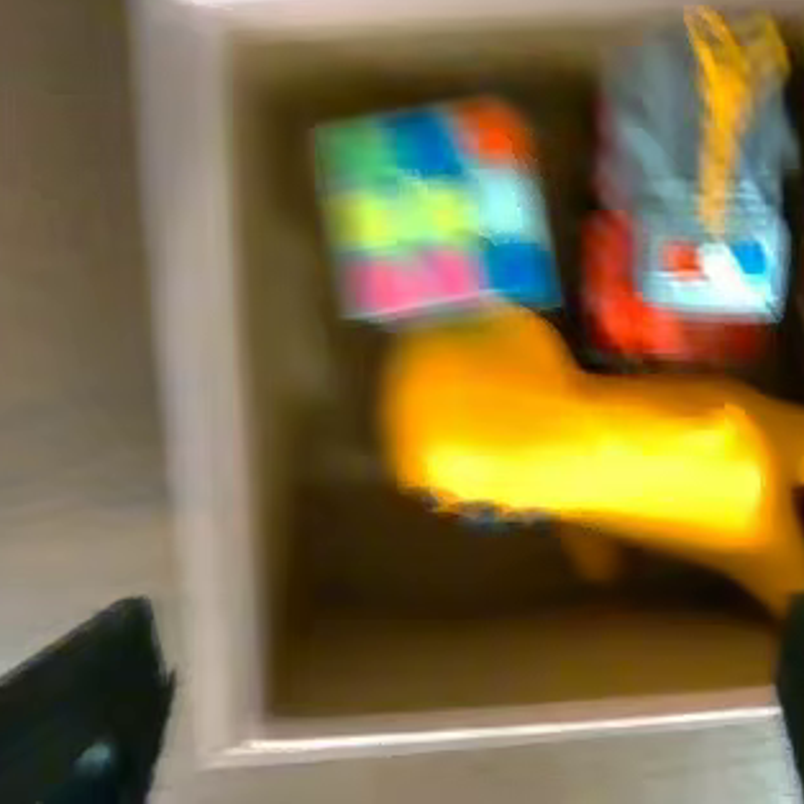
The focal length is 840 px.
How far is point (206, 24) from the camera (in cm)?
19.8
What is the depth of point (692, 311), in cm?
24.6
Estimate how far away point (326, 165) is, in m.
0.24
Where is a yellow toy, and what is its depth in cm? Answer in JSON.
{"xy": [664, 462], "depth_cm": 23.9}
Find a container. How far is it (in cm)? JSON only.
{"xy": [395, 633], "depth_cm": 27.7}
